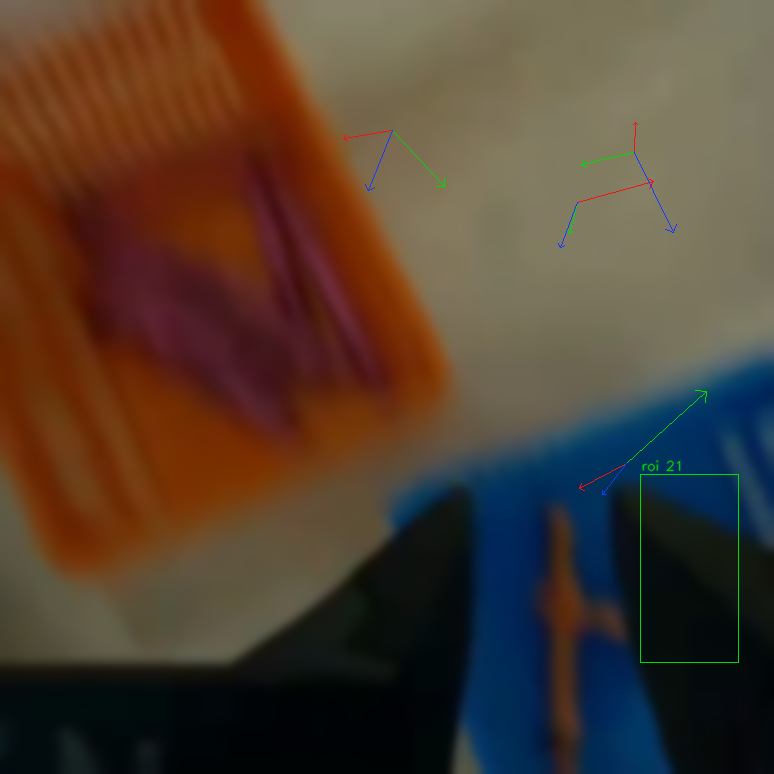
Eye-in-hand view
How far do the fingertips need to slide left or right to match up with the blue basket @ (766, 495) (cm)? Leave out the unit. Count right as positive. +7.0
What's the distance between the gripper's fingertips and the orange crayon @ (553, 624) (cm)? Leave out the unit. 12.1
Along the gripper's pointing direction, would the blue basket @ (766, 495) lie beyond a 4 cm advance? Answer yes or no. yes
